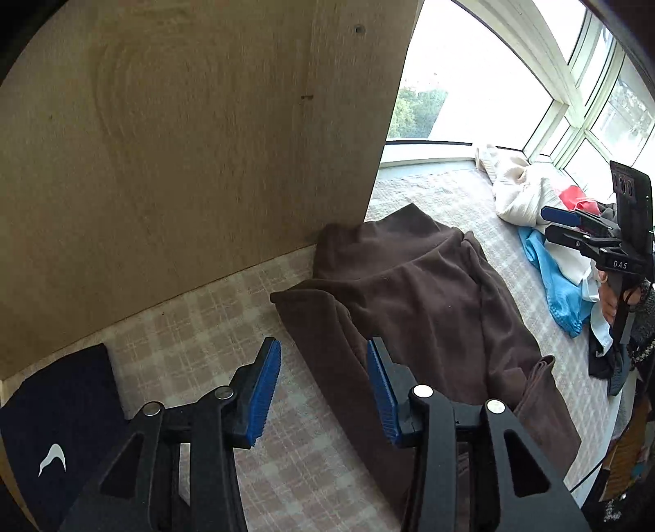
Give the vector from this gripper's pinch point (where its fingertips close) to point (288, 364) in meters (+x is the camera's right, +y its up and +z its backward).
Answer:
(-0.029, -0.038, -0.062)

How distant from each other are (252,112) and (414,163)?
331 mm

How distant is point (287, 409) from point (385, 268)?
0.15 m

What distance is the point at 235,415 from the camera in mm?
64

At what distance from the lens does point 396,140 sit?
14.73 inches

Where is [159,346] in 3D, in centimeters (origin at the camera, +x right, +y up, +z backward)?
(-13.9, -6.0, -17.3)

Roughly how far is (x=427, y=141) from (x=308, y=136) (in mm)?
368

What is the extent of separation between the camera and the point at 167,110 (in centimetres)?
9.1

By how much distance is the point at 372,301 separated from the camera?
8.33 inches

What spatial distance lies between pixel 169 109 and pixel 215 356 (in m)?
0.18

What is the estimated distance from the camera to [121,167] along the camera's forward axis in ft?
0.32

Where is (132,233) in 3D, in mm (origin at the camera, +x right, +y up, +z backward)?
(-128, 27, -130)

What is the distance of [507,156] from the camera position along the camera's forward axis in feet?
1.40

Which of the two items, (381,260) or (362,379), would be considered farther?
(381,260)

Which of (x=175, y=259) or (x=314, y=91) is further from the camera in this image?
(x=175, y=259)

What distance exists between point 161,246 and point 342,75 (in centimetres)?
16.8

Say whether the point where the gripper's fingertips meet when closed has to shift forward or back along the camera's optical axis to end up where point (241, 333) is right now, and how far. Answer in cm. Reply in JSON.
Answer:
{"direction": "forward", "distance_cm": 6.7}

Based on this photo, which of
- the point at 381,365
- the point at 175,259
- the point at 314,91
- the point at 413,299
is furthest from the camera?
the point at 413,299

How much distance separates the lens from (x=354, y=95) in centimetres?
13.9

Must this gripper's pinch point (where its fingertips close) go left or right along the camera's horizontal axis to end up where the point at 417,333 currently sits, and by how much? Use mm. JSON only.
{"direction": "right", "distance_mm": 82}

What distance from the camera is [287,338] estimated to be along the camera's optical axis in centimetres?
20.3

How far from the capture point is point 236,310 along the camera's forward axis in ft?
0.67

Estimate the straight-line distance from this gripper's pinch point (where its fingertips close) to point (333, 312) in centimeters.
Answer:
6.5

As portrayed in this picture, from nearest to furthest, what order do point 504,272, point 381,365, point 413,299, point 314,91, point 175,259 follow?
point 381,365 < point 314,91 < point 175,259 < point 413,299 < point 504,272

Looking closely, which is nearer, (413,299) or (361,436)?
(361,436)

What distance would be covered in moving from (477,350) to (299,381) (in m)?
0.17

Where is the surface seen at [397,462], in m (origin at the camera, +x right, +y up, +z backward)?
(0.055, -0.143, -0.147)
